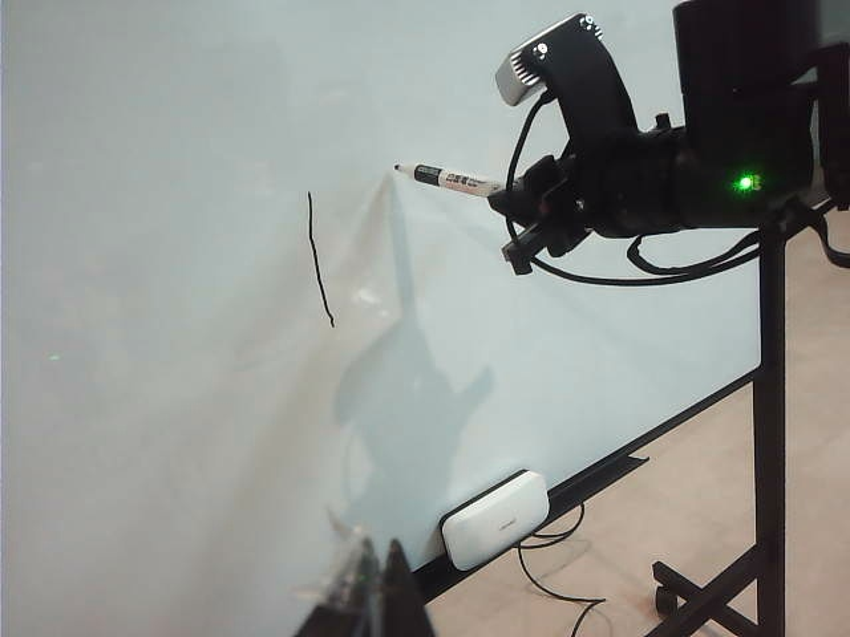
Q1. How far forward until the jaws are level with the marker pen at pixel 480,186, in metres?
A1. The marker pen at pixel 480,186: 0.378 m.

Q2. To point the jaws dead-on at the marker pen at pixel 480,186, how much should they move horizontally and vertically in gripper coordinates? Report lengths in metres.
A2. Shift 0.038 m right and 0.051 m down.

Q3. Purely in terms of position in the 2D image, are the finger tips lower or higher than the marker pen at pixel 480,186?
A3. The finger tips are lower in the 2D image.

